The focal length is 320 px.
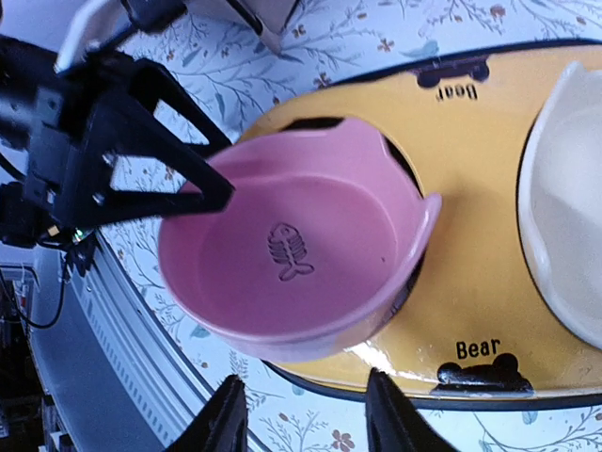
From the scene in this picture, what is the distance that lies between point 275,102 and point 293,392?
0.728ft

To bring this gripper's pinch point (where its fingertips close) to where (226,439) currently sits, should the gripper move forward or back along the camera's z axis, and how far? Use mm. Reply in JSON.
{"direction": "back", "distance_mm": 22}

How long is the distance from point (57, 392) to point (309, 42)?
78.1 cm

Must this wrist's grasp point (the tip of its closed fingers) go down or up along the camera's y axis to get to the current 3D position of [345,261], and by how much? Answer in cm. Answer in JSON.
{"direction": "up", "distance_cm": 3.4}

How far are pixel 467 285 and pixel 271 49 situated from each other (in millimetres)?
225

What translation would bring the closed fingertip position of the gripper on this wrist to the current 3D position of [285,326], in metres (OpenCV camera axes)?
(-0.009, -0.006, 0.046)

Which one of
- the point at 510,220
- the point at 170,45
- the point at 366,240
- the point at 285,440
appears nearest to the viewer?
the point at 510,220

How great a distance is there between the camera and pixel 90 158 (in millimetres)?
110

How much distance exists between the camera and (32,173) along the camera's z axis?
4.21 inches

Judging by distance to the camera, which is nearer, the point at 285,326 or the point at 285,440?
the point at 285,326

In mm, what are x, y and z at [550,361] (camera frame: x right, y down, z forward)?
(109, 60, 103)

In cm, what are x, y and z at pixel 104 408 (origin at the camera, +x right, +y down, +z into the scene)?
(-28.9, 26.8, 35.4)

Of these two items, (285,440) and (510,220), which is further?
(285,440)

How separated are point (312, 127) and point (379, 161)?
44 mm

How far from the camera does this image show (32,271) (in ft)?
1.871

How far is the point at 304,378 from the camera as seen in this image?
0.671 feet

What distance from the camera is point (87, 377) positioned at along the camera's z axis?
388 millimetres

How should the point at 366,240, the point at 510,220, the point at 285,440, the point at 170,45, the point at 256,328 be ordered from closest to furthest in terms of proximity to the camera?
the point at 510,220 → the point at 256,328 → the point at 366,240 → the point at 285,440 → the point at 170,45

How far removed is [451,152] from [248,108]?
18.1 centimetres

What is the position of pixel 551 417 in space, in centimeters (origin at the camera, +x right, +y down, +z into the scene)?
(14.5, 11.2, 12.3)

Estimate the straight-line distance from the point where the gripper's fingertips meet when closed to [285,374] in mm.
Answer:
132

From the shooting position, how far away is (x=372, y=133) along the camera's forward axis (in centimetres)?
15.5

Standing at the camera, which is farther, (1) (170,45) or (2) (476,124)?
(1) (170,45)

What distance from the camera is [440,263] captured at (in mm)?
135

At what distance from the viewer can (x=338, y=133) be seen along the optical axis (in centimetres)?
16.8

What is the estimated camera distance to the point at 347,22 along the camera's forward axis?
21.7 cm

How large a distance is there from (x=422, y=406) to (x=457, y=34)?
0.787 feet
